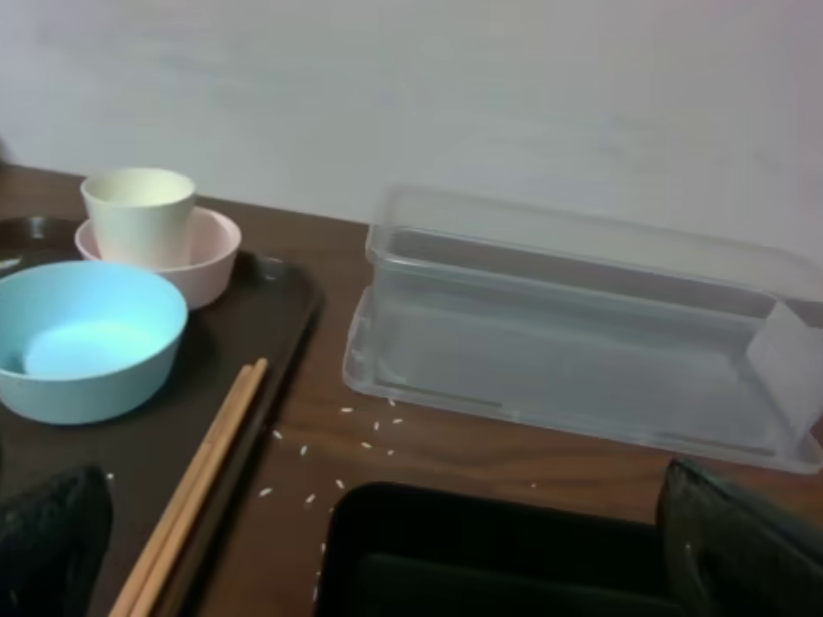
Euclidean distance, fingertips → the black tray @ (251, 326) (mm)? Something like 335 millimeters.
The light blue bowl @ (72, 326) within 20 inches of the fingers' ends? yes
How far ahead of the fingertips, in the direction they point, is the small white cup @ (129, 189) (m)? The small white cup @ (129, 189): 0.333 meters.
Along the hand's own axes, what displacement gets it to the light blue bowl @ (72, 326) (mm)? The gripper should go 198 millimeters to the left, 91 millimeters down and 249 millimeters forward.
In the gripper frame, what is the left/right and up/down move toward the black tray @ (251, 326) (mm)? The in-plane displacement from the gripper axis to the black tray @ (251, 326) amounts to 94 millimeters to the left and 116 millimeters down.
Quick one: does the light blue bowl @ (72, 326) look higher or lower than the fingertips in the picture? In the picture, the light blue bowl @ (72, 326) appears higher than the fingertips.
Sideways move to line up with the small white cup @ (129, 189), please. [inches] 7.2 inches to the left, more or less.
